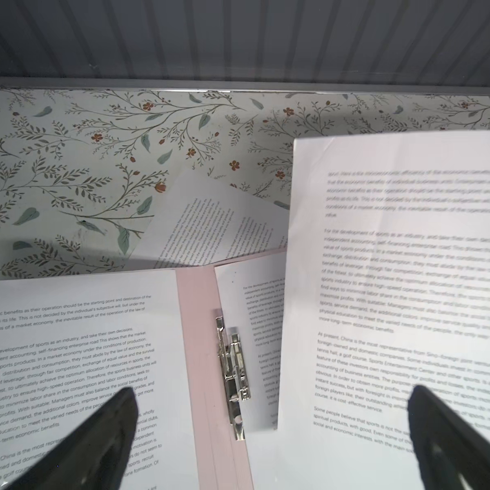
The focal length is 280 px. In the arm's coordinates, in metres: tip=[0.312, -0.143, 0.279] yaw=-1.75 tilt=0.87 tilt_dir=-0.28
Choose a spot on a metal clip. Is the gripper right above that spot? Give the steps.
Metal clip: at (229, 353)
Going straight down, the gripper lands at: (244, 379)
Gap right in the picture ~ -0.019 m
Gap up in the picture ~ 0.029 m
Picture right, in the arm's axes = (cos(yaw), sin(yaw)) = (cos(-1.75), sin(-1.75)) = (-0.178, -0.984)
Picture up, in the arm's axes = (-sin(yaw), cos(yaw)) = (0.984, -0.178)
Move = gap right * picture right + gap up * picture up = -0.019 * (-0.178, -0.984) + 0.029 * (0.984, -0.178) = (0.032, 0.014) m
New position = tip + move = (0.312, -0.143) + (0.032, 0.014) = (0.344, -0.129) m
Length of the move = sqrt(0.032**2 + 0.014**2) = 0.035 m
Lined up (within 0.02 m)? 0.035 >= 0.02, so no
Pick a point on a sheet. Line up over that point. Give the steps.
Sheet: at (215, 223)
Going straight down, the gripper lands at: (244, 379)
Gap right in the picture ~ -0.047 m
Gap up in the picture ~ 0.195 m
Picture right, in the arm's axes = (cos(yaw), sin(yaw)) = (cos(-1.75), sin(-1.75)) = (-0.178, -0.984)
Picture up, in the arm's axes = (-sin(yaw), cos(yaw)) = (0.984, -0.178)
Move = gap right * picture right + gap up * picture up = -0.047 * (-0.178, -0.984) + 0.195 * (0.984, -0.178) = (0.200, 0.012) m
New position = tip + move = (0.312, -0.143) + (0.200, 0.012) = (0.512, -0.131) m
Length of the move = sqrt(0.200**2 + 0.012**2) = 0.200 m
Lined up to begin with (within 0.02 m)? 0.200 >= 0.02, so no
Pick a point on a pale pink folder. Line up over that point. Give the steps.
Pale pink folder: at (221, 453)
Going straight down, the gripper lands at: (244, 379)
Gap right in the picture ~ -0.024 m
Gap up in the picture ~ -0.070 m
Picture right, in the arm's axes = (cos(yaw), sin(yaw)) = (cos(-1.75), sin(-1.75)) = (-0.178, -0.984)
Picture up, in the arm's axes = (-sin(yaw), cos(yaw)) = (0.984, -0.178)
Move = gap right * picture right + gap up * picture up = -0.024 * (-0.178, -0.984) + (-0.070) * (0.984, -0.178) = (-0.065, 0.036) m
New position = tip + move = (0.312, -0.143) + (-0.065, 0.036) = (0.247, -0.107) m
Length of the move = sqrt((-0.065)**2 + 0.036**2) = 0.074 m
Lined up to begin with (within 0.02 m)? 0.074 >= 0.02, so no
